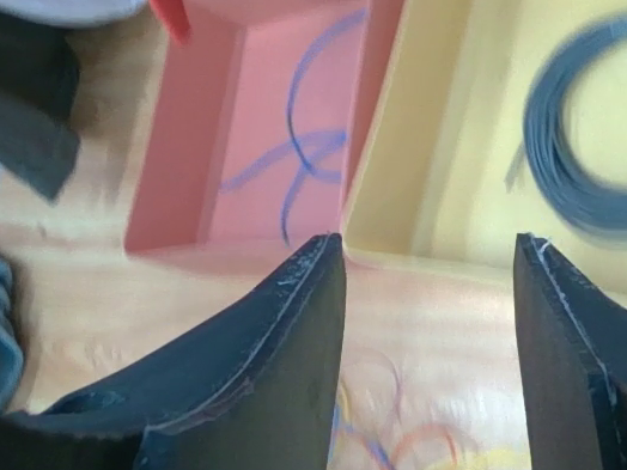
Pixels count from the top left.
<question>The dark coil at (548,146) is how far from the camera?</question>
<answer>0.38m</answer>
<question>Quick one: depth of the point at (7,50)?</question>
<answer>0.68m</answer>
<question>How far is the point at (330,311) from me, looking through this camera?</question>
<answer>0.13m</answer>
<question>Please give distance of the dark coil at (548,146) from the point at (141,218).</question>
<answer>0.28m</answer>
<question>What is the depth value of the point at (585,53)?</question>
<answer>0.38m</answer>
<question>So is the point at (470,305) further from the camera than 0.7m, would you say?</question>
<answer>No</answer>
